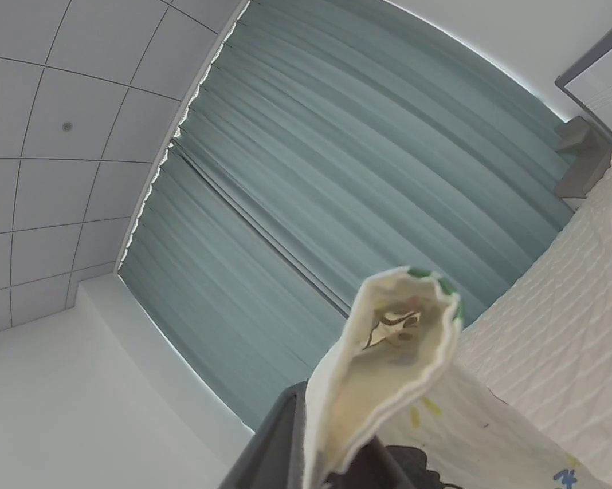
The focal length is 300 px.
Operator: Farther one, the point at (342, 295) or the point at (62, 326)?
Robot: The point at (62, 326)
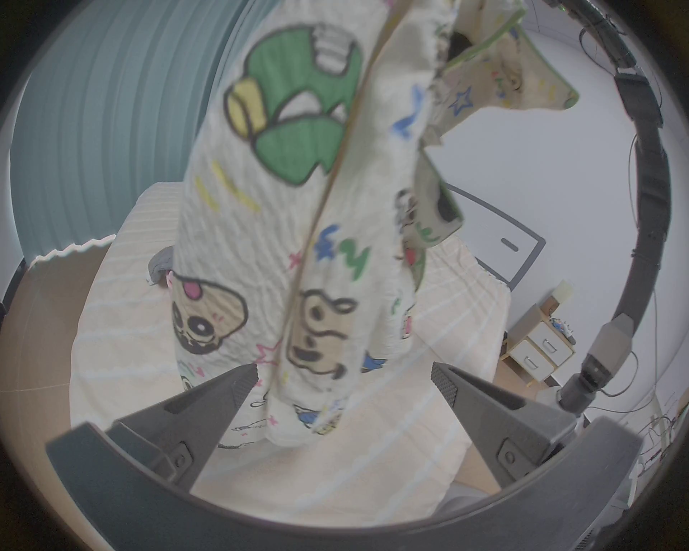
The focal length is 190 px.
Operator: Farther one, the point at (460, 254) or the point at (461, 273)?
Robot: The point at (460, 254)
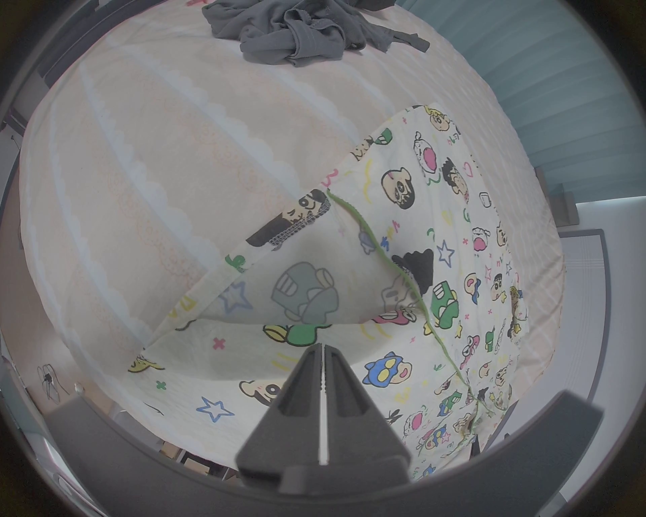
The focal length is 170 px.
Operator: Farther one, the point at (418, 267) or the point at (169, 203)?
Robot: The point at (418, 267)
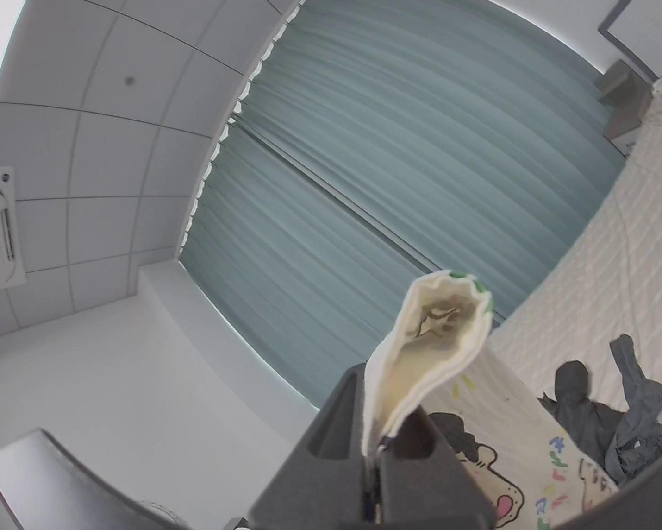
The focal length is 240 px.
Operator: Farther one, the point at (312, 162) or the point at (515, 174)?
Robot: The point at (312, 162)
